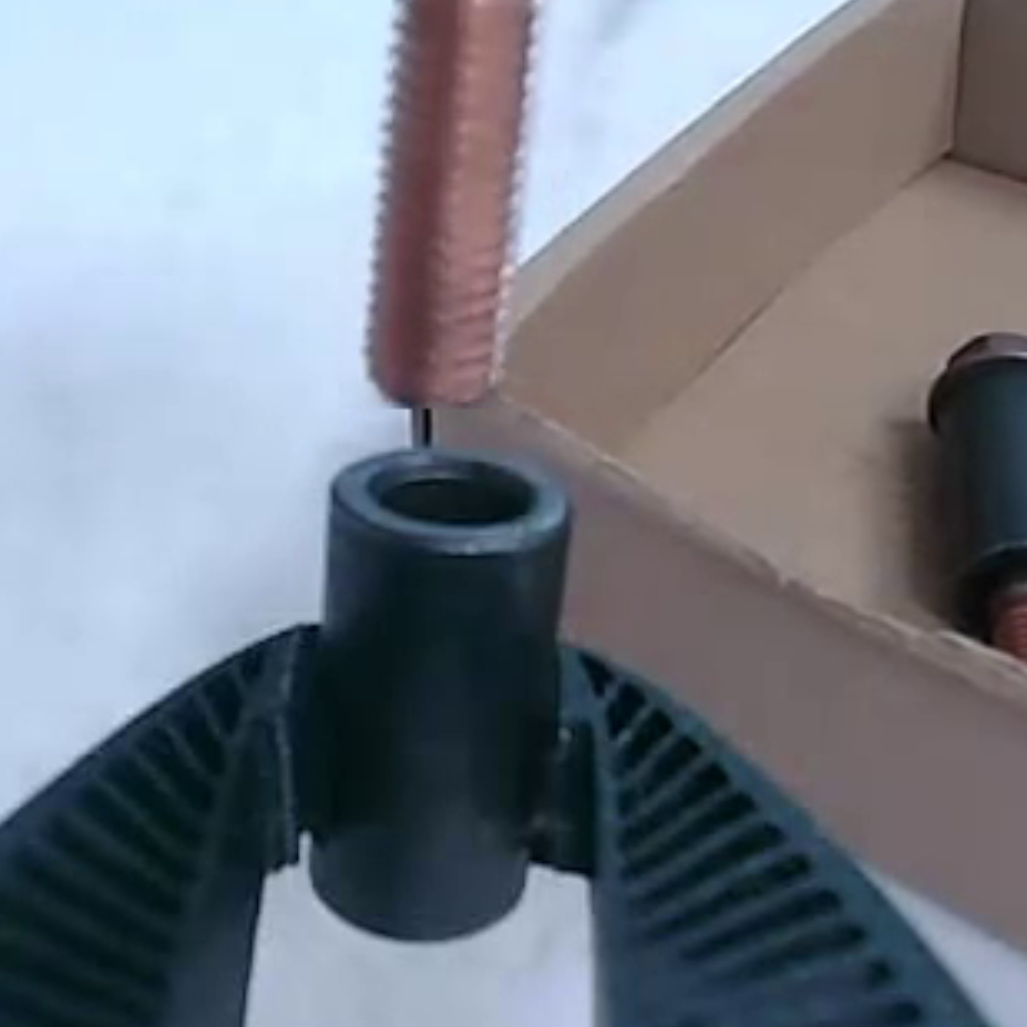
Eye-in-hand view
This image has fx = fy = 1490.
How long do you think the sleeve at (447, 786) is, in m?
0.041
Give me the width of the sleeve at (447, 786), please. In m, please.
0.021
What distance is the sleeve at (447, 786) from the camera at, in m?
0.121
